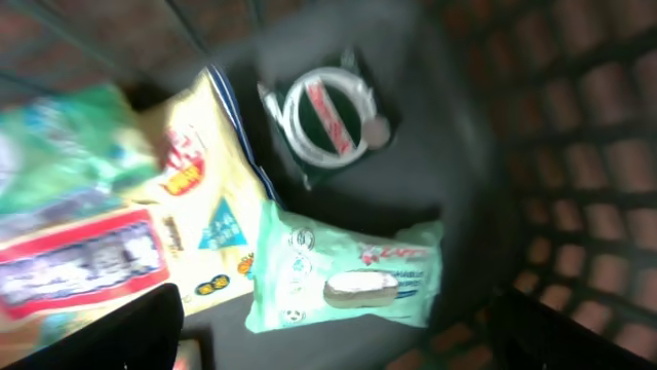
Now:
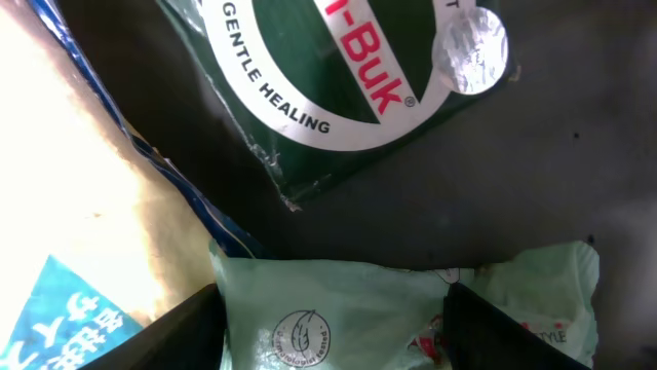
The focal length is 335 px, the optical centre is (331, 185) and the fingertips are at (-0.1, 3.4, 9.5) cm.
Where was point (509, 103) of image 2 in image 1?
[394, 153]
